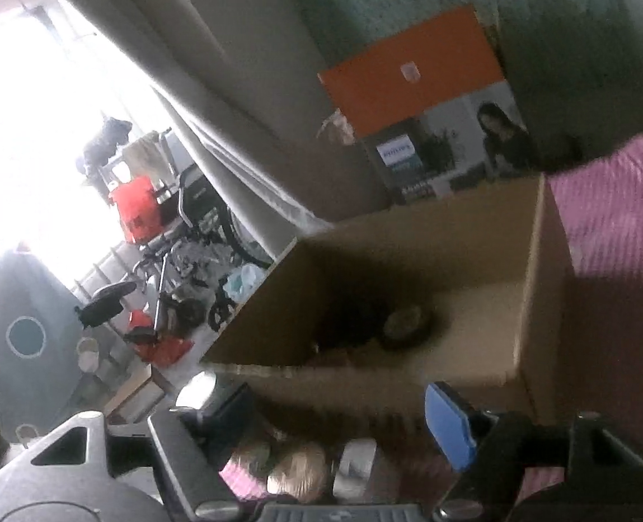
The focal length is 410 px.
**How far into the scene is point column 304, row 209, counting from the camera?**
138.7 centimetres.

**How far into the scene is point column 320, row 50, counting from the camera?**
162.3 centimetres.

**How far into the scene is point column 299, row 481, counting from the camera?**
28.0 centimetres.

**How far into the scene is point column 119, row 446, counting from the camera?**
7.1 centimetres.

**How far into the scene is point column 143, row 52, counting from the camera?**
112.4 centimetres.

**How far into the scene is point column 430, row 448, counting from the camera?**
25.5 centimetres.

